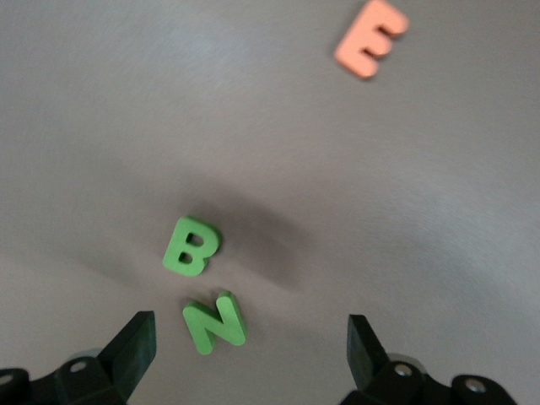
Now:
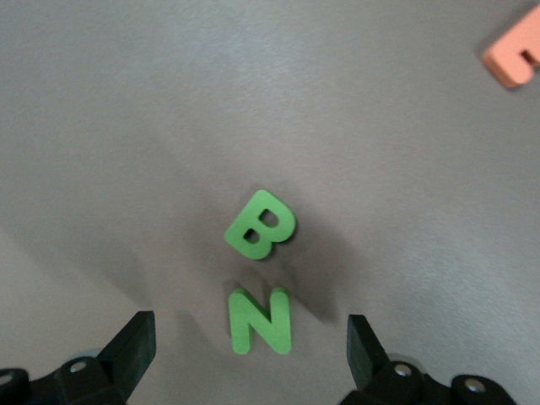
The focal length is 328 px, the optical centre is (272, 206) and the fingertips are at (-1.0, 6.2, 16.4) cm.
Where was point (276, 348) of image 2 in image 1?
[233, 342]
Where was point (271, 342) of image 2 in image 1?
[228, 339]
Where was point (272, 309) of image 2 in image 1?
[220, 312]
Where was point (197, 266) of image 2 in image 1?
[149, 293]
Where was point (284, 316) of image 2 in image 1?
[232, 315]
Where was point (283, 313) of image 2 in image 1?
[230, 313]
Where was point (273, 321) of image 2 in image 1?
[224, 322]
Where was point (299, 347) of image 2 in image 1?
[255, 334]
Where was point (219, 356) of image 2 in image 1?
[190, 359]
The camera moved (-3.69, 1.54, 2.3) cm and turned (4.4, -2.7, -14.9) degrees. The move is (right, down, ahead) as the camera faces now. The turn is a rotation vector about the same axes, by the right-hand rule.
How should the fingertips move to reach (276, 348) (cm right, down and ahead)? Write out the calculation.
In image 1: (233, 342)
Lens distortion: small
With the camera's turn undone = (233, 342) rotated by (-4.4, 2.7, 14.9) degrees = (210, 358)
Disparity in x = 210 - 276 = -66 px
Pixels from centre = 210 - 272 = -62 px
Depth = (focal length * move right - pixels from centre * move ahead) / disparity = (328 * (-3.69) - (-62) * 2.3) / (-66) = (-1210.32 - (-142.6)) / (-66) = -1067.72 / (-66) = 16.2 cm
Right of the camera = (x - centre x) * depth / focal length = (276 - 272) * 16.2 / 328 = 0.2 cm
Down from the camera = (y - centre y) * depth / focal length = (348 - 206) * 16.2 / 328 = 7.0 cm
From the fingertips = (right, down, depth) - fingertips = (0.2, 7.0, 16.2) - (-1.0, 6.2, 16.4) = (1.2, 0.8, -0.2) cm
Between the fingers? yes
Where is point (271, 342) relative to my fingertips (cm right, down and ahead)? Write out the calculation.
In image 1: (228, 339)
Lens distortion: small
With the camera's turn undone = (228, 339) rotated by (-4.4, 2.7, 14.9) degrees = (205, 353)
Disparity in x = 205 - 271 = -66 px
Pixels from centre = 205 - 272 = -67 px
Depth = (focal length * move right - pixels from centre * move ahead) / disparity = (328 * (-3.69) - (-67) * 2.3) / (-66) = (-1210.32 - (-154.1)) / (-66) = -1056.22 / (-66) = 16.0 cm
Right of the camera = (x - centre x) * depth / focal length = (271 - 272) * 16.0 / 328 = 0.0 cm
Down from the camera = (y - centre y) * depth / focal length = (342 - 206) * 16.0 / 328 = 6.6 cm
From the fingertips = (right, down, depth) - fingertips = (0.0, 6.6, 16.0) - (-1.0, 6.2, 16.4) = (1.0, 0.4, -0.4) cm
Between the fingers? yes
